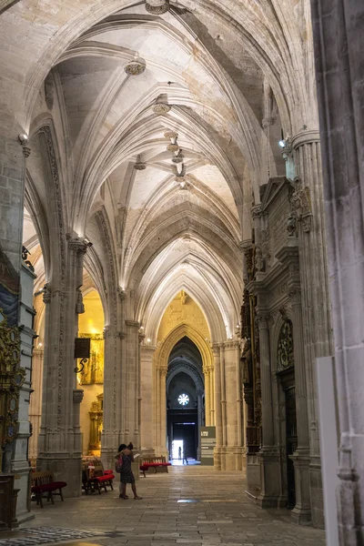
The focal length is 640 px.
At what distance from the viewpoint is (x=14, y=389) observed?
10.5 metres

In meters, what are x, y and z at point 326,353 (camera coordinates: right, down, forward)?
(2.19, 1.22, 9.73)

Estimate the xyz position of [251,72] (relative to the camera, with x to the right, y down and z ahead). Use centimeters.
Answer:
(164, -473, 1508)

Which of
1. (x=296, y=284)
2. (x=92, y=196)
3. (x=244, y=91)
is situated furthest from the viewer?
(x=92, y=196)

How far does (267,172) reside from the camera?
14.5 meters

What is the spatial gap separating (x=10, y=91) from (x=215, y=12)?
4.58 m

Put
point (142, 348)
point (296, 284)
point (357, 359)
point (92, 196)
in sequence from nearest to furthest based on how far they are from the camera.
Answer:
point (357, 359), point (296, 284), point (92, 196), point (142, 348)

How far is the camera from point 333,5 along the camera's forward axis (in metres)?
4.65

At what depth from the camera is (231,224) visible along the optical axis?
83.6 ft

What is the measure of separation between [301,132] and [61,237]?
8.74m

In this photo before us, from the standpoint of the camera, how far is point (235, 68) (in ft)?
49.6

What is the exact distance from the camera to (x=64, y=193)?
57.8 ft

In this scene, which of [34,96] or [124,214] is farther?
[124,214]

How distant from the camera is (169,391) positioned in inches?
2168

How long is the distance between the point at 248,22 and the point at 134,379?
1688 cm

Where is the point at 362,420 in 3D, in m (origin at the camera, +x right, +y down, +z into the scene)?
(1.13, 0.93, 4.02)

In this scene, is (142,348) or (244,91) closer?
(244,91)

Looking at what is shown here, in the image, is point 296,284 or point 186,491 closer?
point 296,284

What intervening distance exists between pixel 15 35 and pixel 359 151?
9.60m

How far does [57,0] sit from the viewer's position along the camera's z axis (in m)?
12.1

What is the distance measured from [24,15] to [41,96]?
11.7ft

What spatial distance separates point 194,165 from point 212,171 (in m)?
0.94

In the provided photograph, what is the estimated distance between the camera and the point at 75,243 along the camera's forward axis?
702 inches
